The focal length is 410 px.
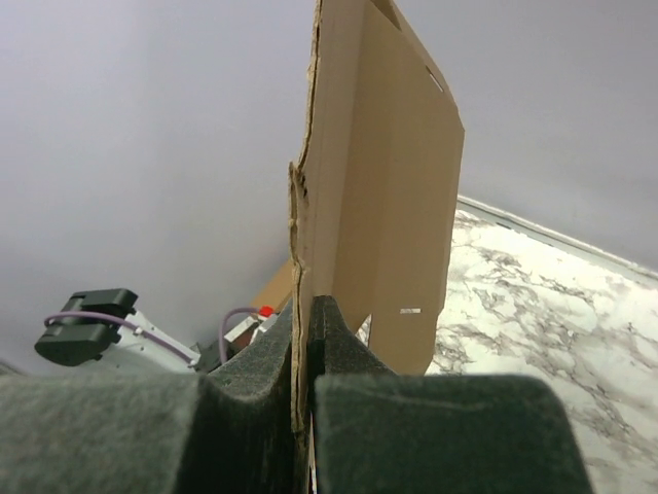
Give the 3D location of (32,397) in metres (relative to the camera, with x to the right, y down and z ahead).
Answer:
(-0.024, 0.012, 0.033)

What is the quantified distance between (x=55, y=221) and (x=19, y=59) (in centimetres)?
29.1

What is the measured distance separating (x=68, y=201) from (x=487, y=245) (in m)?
0.857

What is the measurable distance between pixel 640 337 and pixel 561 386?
13.9 cm

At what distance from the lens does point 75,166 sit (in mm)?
769

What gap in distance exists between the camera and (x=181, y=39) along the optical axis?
774 mm

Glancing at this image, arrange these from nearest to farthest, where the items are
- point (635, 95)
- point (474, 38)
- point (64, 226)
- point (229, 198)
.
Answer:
point (635, 95) → point (474, 38) → point (64, 226) → point (229, 198)

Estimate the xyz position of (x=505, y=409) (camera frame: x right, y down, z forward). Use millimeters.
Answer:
(14, 13, 32)

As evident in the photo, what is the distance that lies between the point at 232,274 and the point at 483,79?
27.92 inches

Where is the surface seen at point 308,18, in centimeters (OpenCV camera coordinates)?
(-4.9, -51.1, 88.9)

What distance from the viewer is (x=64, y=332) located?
0.543 metres

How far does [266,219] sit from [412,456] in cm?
100.5

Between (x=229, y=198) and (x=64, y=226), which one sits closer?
(x=64, y=226)

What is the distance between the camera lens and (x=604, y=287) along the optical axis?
0.678 meters

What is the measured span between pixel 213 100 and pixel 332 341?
863 mm

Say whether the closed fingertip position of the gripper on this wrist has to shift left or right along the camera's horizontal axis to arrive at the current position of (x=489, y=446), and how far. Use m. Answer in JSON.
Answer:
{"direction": "right", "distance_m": 0.019}

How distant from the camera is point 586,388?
58.1 cm

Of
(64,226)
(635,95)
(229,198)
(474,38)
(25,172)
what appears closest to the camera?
(635,95)

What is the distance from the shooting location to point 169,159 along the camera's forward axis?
850 mm

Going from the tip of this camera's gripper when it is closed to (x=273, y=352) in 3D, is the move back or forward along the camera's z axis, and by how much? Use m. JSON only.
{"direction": "back", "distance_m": 0.060}

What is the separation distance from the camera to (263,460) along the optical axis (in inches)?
2.21

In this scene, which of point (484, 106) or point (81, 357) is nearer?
point (81, 357)

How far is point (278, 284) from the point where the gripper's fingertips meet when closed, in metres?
0.869

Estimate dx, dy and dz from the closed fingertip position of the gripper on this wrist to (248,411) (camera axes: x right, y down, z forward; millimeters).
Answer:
(-2, 0, -104)

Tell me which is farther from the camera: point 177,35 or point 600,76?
point 177,35

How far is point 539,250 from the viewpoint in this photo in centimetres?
79.1

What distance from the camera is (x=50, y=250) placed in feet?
2.652
